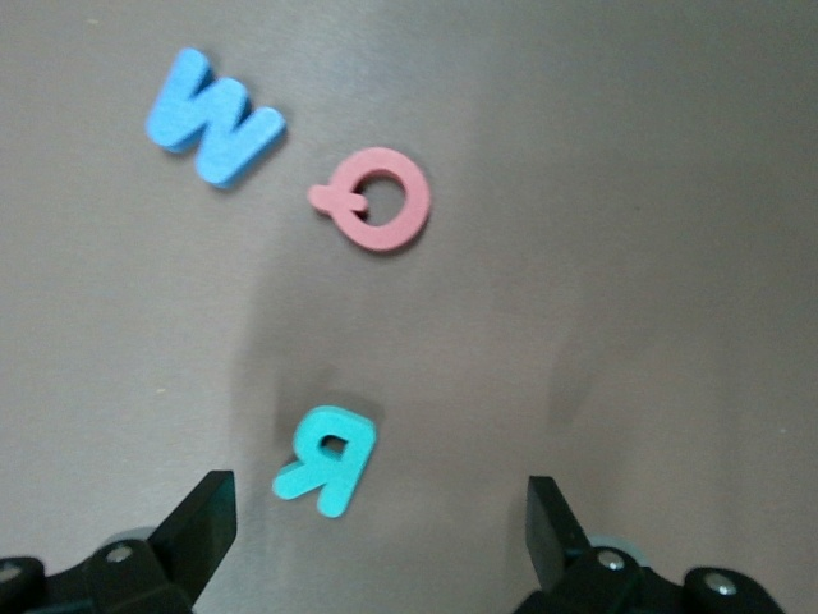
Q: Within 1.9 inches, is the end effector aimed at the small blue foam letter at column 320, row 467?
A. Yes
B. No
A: A
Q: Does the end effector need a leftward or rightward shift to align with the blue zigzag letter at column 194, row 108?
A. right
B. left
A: B
